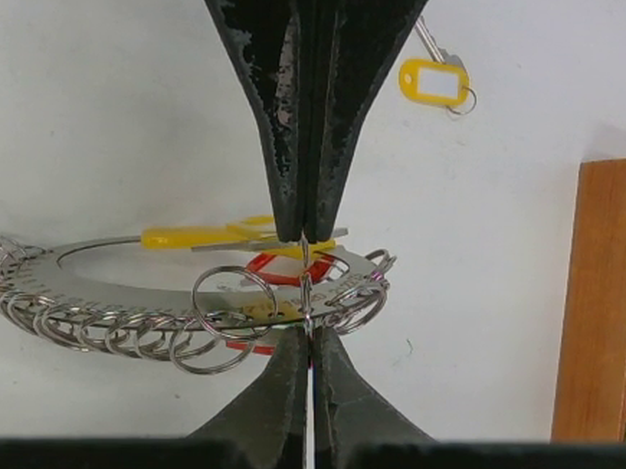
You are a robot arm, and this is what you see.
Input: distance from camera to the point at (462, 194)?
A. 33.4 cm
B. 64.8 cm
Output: A
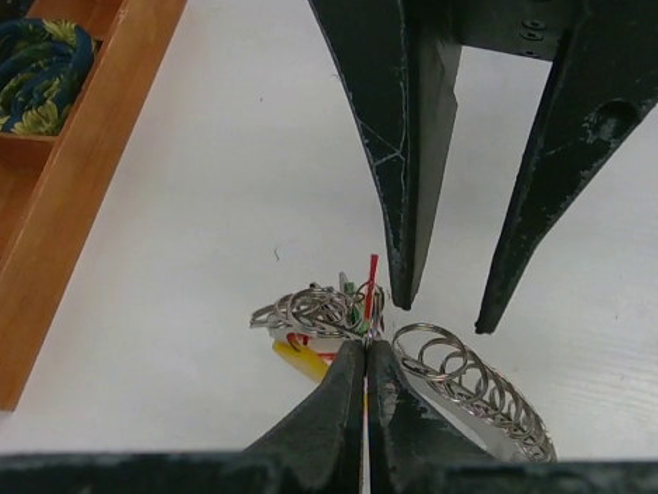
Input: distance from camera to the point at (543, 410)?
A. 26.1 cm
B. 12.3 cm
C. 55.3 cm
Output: A
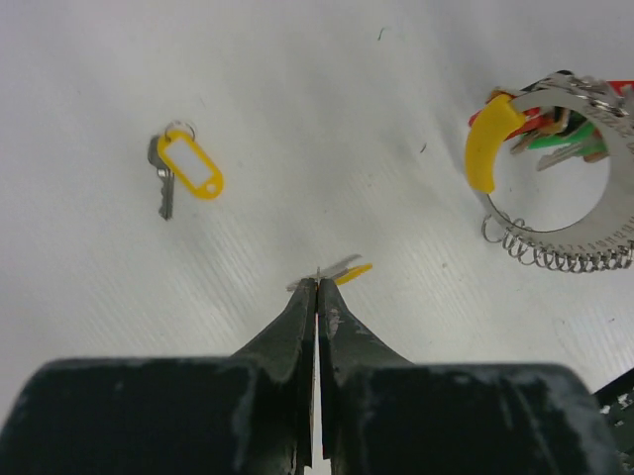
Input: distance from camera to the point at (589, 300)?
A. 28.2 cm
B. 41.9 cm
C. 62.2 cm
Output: A
